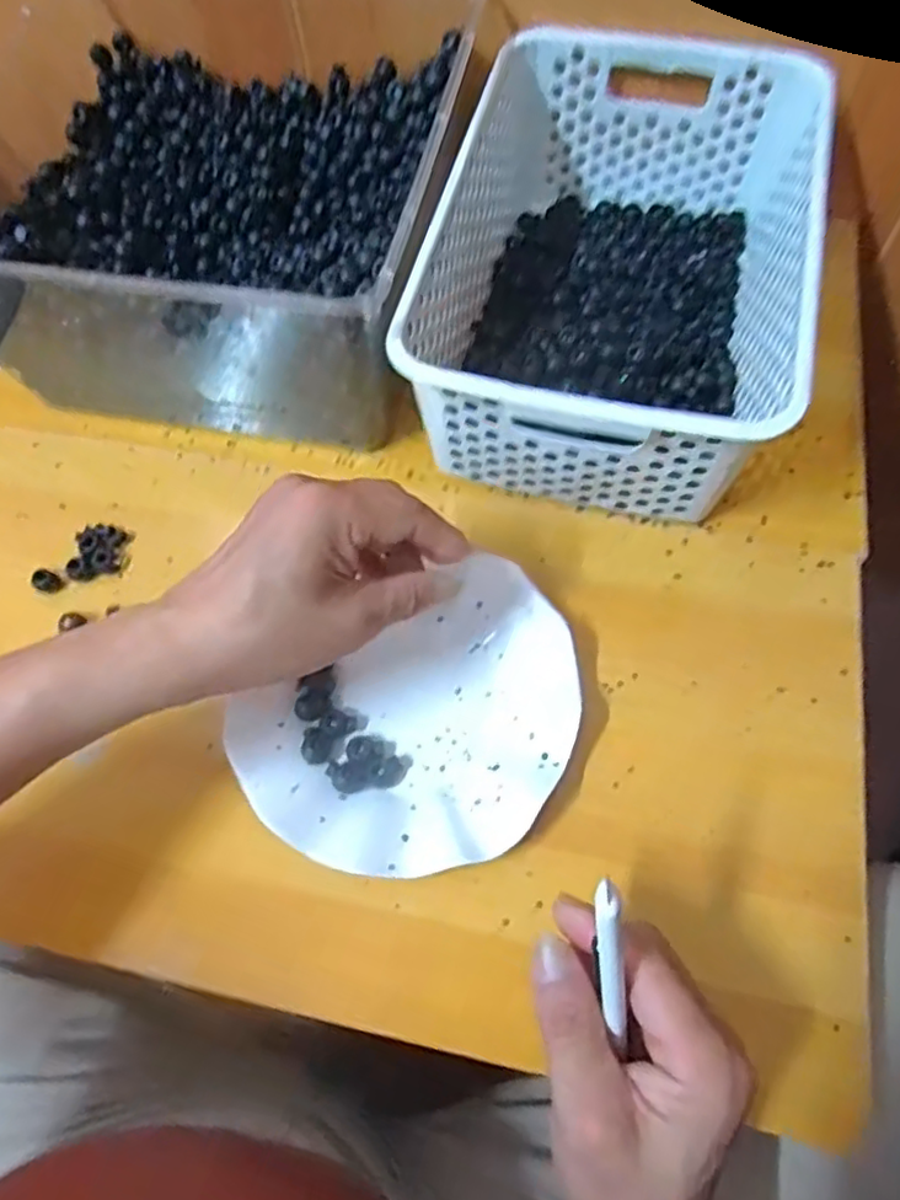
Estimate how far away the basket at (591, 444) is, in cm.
46.5
